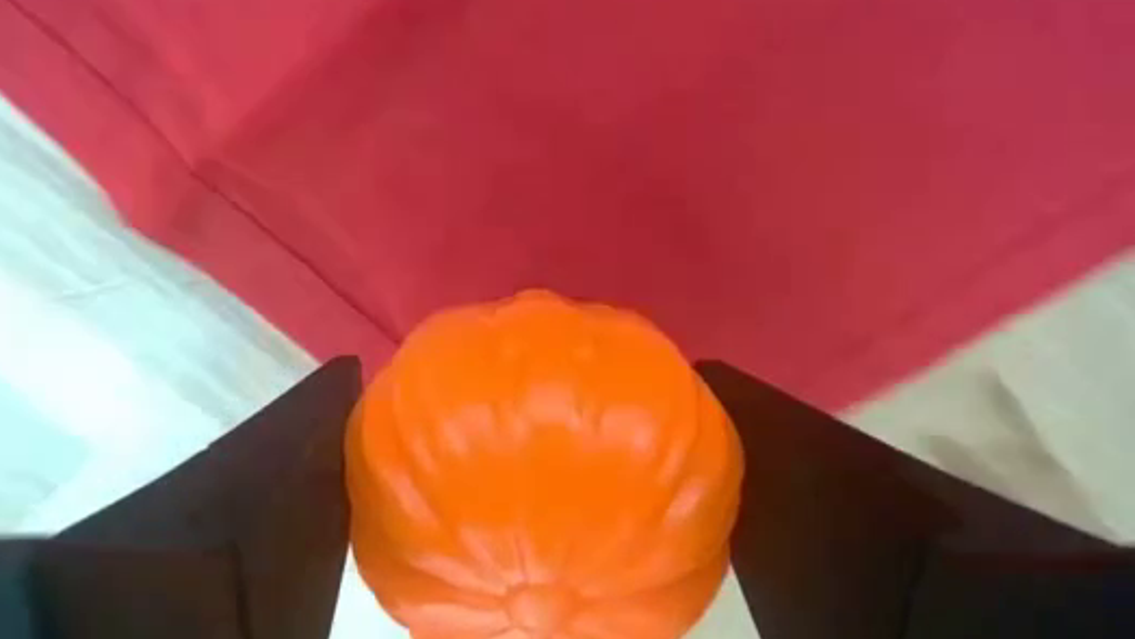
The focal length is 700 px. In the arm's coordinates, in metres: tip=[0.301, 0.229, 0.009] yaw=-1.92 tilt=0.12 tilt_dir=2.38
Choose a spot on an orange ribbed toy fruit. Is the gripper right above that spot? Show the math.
Orange ribbed toy fruit: at (544, 466)
Going straight down, the gripper lands at: (545, 386)
Error right in the picture ≈ -0.002 m
Error up in the picture ≈ 0.010 m, ignoring height (the point only appears below the landing spot because of the viewpoint)
Picture right, in the arm's axes = (cos(yaw), sin(yaw)) = (cos(-1.92), sin(-1.92)) = (-0.342, -0.940)
Picture up, in the arm's axes = (-sin(yaw), cos(yaw)) = (0.940, -0.342)
Move = error right * picture right + error up * picture up = -0.002 * (-0.342, -0.940) + 0.010 * (0.940, -0.342) = (0.010, -0.002) m
New position = tip + move = (0.301, 0.229) + (0.010, -0.002) = (0.311, 0.227) m
Length of the move = sqrt(0.010^2 + (-0.002)^2) = 0.010 m
Lined up (within 0.02 m)? 0.010 < 0.02, so yes
